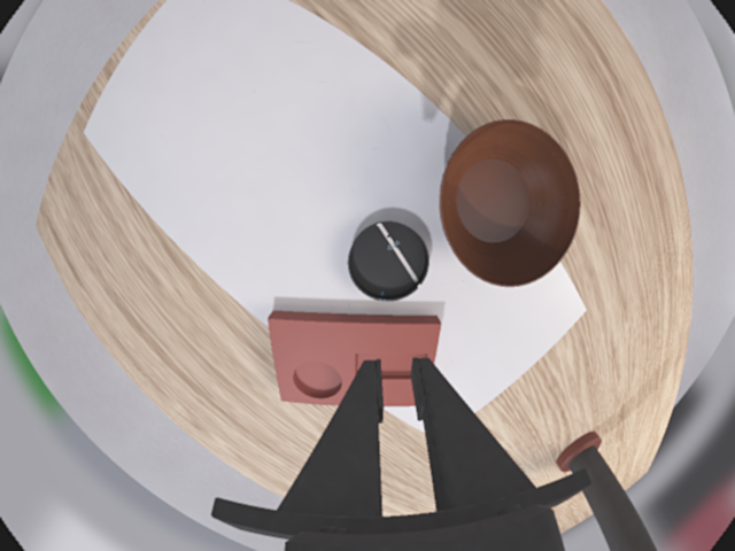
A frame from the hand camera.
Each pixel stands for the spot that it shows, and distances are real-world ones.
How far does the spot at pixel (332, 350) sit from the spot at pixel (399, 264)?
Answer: 85 millimetres.
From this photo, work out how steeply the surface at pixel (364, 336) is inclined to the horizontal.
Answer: 0°.
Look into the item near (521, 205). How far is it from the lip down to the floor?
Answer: 37 millimetres.
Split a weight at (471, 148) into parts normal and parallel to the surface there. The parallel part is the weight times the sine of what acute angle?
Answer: 56°.
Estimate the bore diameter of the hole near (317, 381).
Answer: 43 millimetres.
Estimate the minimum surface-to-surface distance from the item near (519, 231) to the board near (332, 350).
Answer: 51 millimetres.
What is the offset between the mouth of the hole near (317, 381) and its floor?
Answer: 7 millimetres.
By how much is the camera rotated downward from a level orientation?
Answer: 72°.
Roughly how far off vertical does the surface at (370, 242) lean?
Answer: 90°.
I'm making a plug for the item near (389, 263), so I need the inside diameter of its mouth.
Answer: 55 millimetres.
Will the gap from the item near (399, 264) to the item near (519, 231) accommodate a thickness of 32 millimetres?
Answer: No.
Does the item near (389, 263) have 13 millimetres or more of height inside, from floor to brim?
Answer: No.
